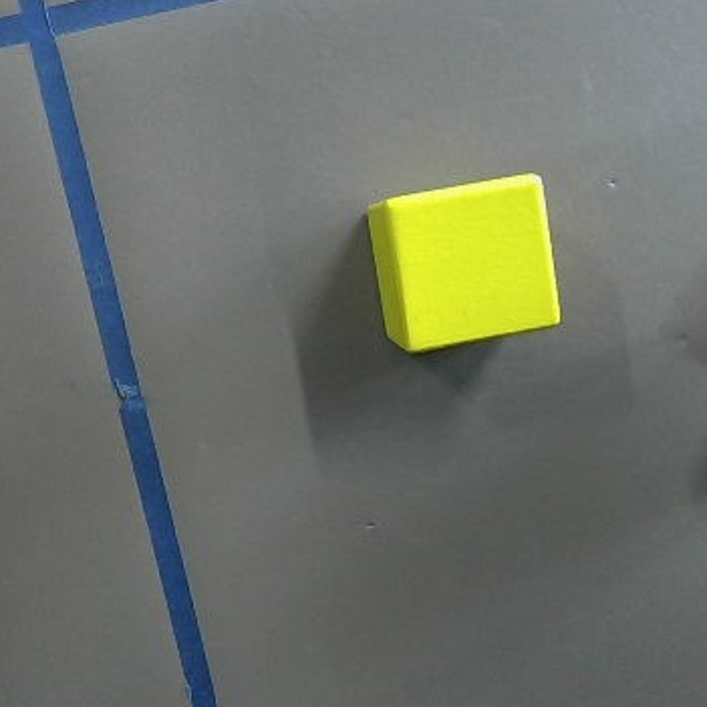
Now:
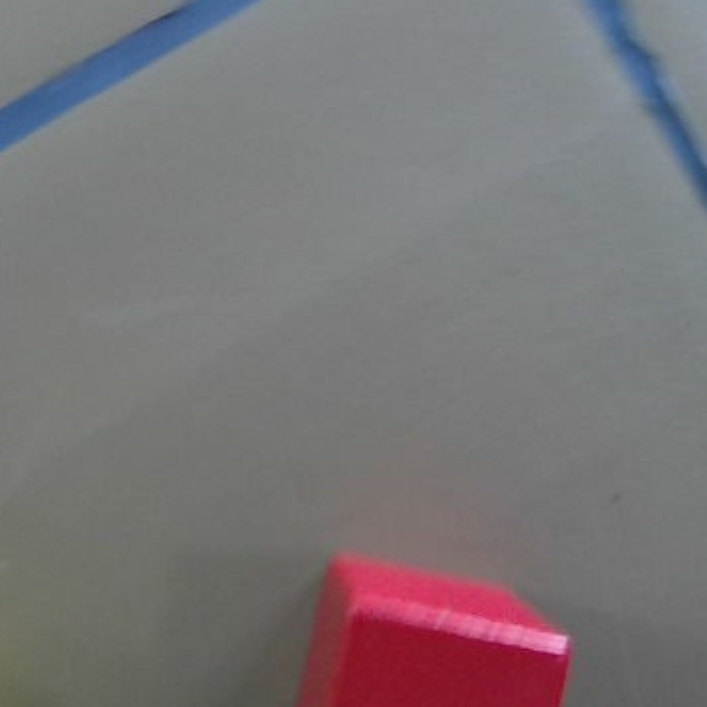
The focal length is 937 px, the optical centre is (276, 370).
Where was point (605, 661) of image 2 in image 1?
out of view
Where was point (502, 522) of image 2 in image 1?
out of view
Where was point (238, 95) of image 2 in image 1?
out of view
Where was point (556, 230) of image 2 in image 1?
out of view
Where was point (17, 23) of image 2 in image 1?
out of view
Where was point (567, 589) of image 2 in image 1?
out of view
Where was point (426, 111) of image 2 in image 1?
out of view
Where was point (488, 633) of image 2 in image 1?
out of view
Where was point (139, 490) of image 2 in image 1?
out of view
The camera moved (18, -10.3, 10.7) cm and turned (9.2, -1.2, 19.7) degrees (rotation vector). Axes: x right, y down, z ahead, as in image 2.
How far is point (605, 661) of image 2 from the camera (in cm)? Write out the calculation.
Match in image 1: out of view, so can't triangulate
Depth by eye ≈ 24.3 cm
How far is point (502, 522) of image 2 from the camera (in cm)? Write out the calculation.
Match in image 1: out of view, so can't triangulate
Depth by eye ≈ 24.4 cm
